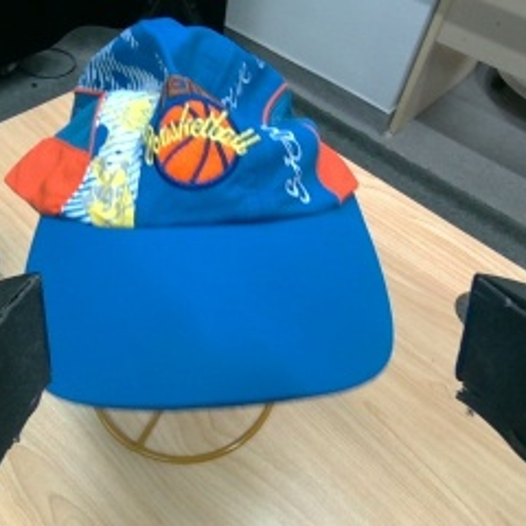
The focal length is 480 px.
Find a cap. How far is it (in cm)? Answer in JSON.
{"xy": [204, 261], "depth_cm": 17.0}
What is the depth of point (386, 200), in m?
0.539
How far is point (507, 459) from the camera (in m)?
0.369
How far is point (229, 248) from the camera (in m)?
0.173
